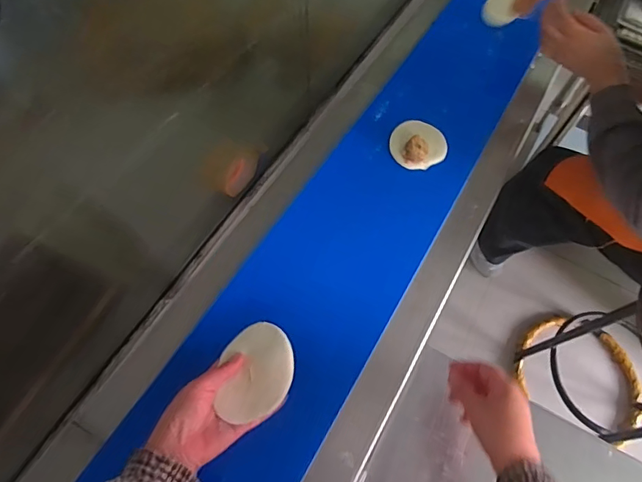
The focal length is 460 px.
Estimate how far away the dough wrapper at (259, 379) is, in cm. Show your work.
Endpoints: (254, 322), (253, 423)
Real size ≈ 10.9 cm
Size in the image = √((254 − 253)² + (423 − 322)²) = 101 px
Distance from the camera = focal length × real size / size in the image = 460 × 10.9 / 101 = 49.6 cm
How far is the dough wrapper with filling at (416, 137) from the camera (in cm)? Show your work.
Endpoints: (388, 145), (447, 145)
Real size ≈ 9.3 cm
Size in the image = 447 − 388 = 59 px
Distance from the camera = focal length × real size / size in the image = 460 × 9.3 / 59 = 72.5 cm
